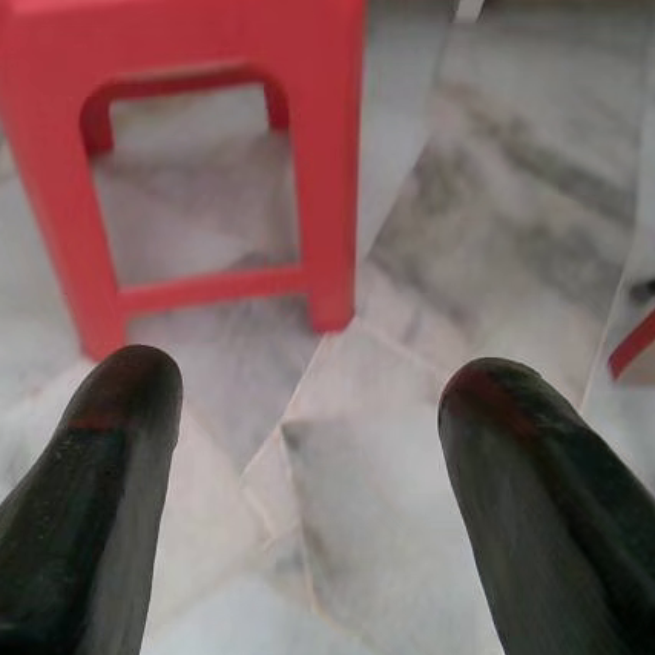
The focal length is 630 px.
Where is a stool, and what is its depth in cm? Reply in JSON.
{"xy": [57, 59], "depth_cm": 41.1}
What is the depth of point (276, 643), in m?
0.643
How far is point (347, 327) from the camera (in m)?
0.798
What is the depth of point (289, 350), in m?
0.784
